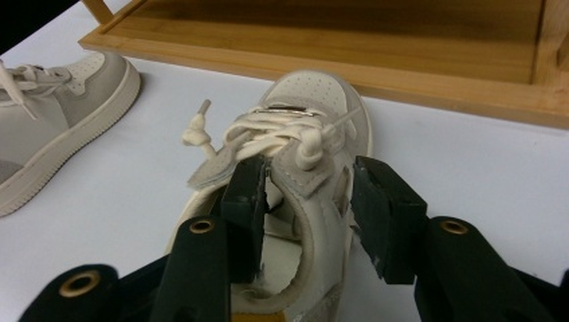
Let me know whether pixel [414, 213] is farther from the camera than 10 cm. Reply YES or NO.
NO.

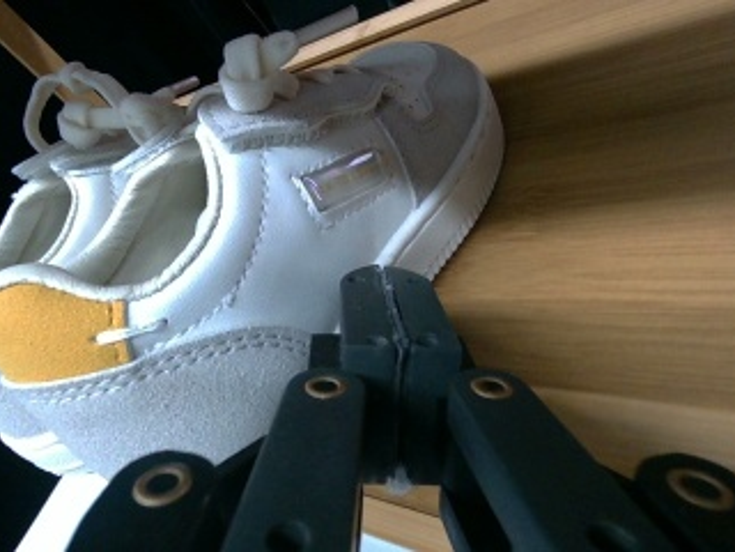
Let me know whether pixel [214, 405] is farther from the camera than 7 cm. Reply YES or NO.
YES.

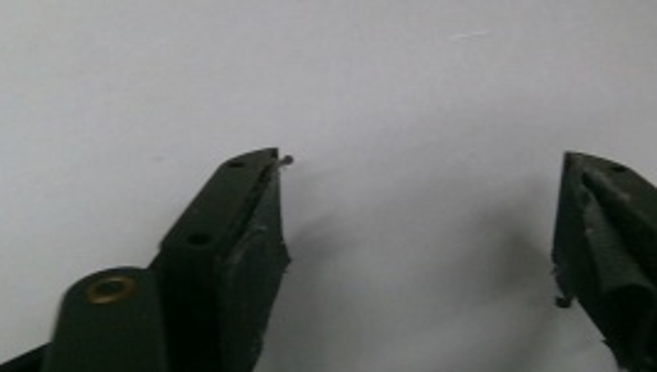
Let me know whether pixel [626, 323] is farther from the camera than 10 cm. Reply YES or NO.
NO.

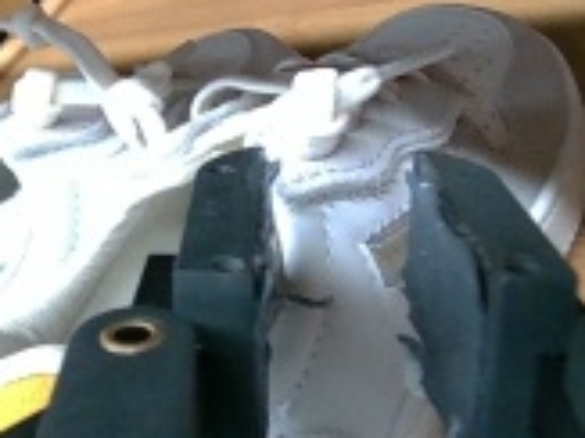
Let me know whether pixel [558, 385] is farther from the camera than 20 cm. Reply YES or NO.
NO.

